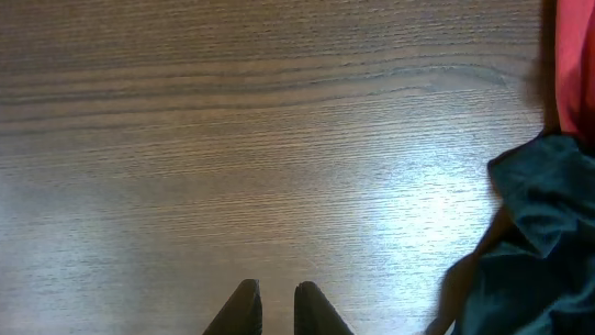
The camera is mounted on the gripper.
Question: Distance of the surface at (23, 157) from camera < 400mm? (yes/no)
Answer: Yes

Question: please estimate depth for the surface at (141, 300)
Tell me briefly.
Answer: Around 284mm.

Question: What is the Euclidean distance between the surface at (504, 180) and the surface at (23, 157)? Tell me briefly.
Answer: Roughly 323mm.

